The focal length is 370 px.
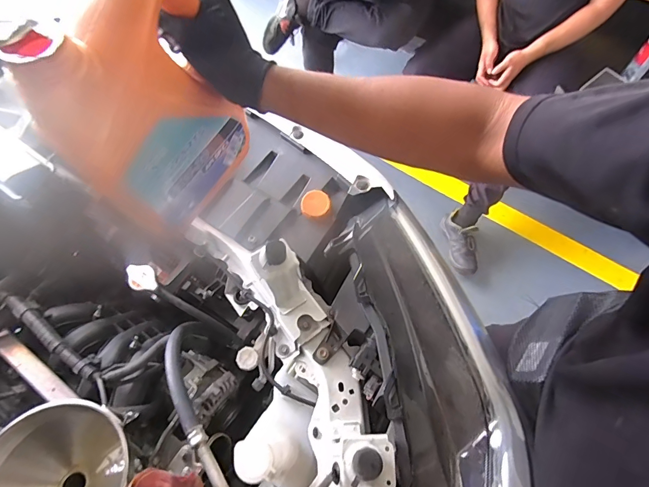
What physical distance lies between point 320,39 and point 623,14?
1.090 m

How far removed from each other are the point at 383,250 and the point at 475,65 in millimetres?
1112

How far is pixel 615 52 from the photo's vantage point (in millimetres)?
1434

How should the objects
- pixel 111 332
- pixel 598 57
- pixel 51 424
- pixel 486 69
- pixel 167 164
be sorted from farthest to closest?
pixel 598 57
pixel 486 69
pixel 111 332
pixel 51 424
pixel 167 164

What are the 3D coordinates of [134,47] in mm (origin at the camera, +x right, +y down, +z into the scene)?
(-168, -173, 328)

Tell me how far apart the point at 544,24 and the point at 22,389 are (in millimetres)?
1746

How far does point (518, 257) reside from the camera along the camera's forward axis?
1449 mm

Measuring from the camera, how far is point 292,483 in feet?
1.814

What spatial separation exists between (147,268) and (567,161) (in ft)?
1.987

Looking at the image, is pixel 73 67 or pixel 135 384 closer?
pixel 73 67

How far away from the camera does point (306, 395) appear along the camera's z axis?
59.6 centimetres

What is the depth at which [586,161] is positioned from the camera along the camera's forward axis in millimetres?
261

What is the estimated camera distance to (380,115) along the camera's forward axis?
0.374m

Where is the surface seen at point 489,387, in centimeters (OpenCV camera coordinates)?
(20.4, 17.7, 45.8)

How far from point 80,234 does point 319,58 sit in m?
1.159

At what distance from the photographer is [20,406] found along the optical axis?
2.065 ft

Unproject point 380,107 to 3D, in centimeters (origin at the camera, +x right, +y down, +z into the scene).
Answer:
(5.6, -13.6, 37.2)

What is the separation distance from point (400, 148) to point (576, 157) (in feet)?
0.540

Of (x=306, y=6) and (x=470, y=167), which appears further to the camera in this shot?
(x=306, y=6)

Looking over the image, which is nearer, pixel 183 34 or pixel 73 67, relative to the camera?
pixel 73 67

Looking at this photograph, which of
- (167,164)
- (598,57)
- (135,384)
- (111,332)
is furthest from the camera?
(598,57)

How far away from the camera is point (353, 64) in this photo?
1917mm

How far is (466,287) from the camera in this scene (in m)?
1.453
